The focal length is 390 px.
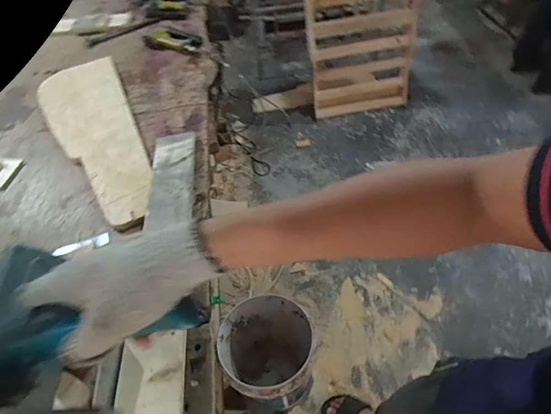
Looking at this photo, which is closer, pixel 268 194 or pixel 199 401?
pixel 199 401

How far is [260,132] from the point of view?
207.6cm

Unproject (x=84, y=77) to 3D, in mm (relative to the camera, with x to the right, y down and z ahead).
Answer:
(-608, -410, 1247)

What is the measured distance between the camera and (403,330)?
137.8 cm

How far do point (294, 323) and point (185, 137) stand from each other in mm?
722

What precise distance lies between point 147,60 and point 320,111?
1033 millimetres

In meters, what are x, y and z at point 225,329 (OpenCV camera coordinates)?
(-0.152, 0.369, 1.180)

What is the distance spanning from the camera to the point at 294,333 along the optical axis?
4.393ft

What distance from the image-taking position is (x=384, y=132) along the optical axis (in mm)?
1990

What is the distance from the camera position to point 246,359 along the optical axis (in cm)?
131.8

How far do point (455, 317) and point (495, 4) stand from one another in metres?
2.031

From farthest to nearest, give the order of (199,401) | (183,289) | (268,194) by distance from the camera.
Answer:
(268,194) > (199,401) > (183,289)

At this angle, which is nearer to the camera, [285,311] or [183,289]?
[183,289]

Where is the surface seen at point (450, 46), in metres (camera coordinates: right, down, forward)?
(1.003, -0.918, 2.244)

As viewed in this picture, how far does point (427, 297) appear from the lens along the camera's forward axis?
1.435m

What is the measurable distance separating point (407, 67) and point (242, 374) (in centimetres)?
168.9

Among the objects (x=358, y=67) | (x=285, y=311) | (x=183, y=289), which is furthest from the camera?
(x=358, y=67)

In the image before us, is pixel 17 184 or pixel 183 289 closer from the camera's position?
pixel 183 289

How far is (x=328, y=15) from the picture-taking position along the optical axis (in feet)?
7.891

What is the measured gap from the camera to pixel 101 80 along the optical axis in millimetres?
1233

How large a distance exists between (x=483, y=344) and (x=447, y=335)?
4.62 inches

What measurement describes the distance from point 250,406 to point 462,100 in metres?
1.773

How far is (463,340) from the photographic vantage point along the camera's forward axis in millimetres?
1323
